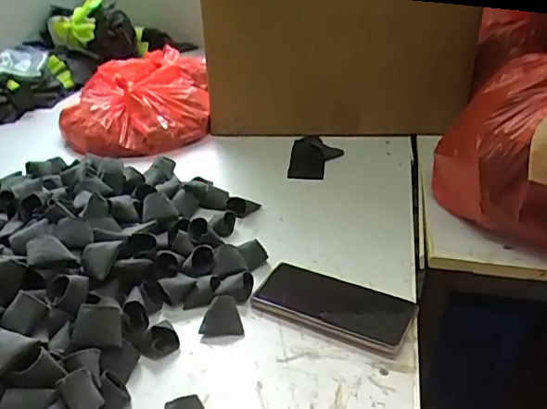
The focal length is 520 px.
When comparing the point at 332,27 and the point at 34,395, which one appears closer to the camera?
the point at 34,395

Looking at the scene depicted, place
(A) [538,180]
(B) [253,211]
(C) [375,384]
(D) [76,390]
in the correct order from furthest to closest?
(B) [253,211]
(A) [538,180]
(C) [375,384]
(D) [76,390]

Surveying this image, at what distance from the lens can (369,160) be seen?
82.5 centimetres

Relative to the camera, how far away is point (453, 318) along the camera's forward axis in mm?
796

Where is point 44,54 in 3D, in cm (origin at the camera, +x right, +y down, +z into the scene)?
(-49.3, -32.5, 111.1)

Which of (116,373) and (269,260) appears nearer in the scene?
(116,373)

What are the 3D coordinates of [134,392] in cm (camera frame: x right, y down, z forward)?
(-12.4, 16.9, 46.2)

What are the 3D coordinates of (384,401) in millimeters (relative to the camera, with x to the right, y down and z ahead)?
(96, 171, 447)

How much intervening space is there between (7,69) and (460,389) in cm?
106.1

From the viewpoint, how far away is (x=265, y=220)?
0.695 meters

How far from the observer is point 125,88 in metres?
0.901

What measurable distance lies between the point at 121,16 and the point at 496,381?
1114 mm

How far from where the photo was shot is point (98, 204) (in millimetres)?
624

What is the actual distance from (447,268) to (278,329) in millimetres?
233

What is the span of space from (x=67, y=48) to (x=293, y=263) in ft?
2.930

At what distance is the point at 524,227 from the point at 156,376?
1.403 ft

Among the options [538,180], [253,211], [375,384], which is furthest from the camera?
[253,211]

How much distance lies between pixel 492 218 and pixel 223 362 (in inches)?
13.99

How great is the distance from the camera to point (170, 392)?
18.16 inches

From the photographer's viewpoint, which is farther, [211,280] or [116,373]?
[211,280]

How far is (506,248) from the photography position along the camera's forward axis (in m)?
0.618

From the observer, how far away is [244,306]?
0.551 metres

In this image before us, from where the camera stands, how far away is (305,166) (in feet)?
2.607
